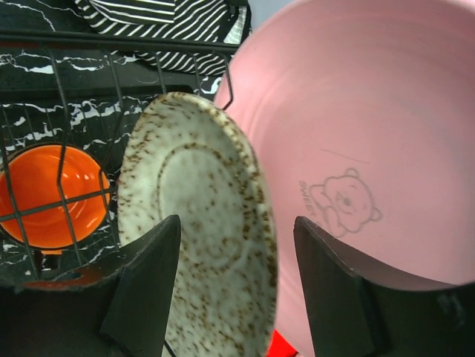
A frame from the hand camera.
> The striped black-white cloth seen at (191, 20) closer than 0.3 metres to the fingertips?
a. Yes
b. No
b
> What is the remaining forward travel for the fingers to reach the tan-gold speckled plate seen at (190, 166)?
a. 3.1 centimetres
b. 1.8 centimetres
b
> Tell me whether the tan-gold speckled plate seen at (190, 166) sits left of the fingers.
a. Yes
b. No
a
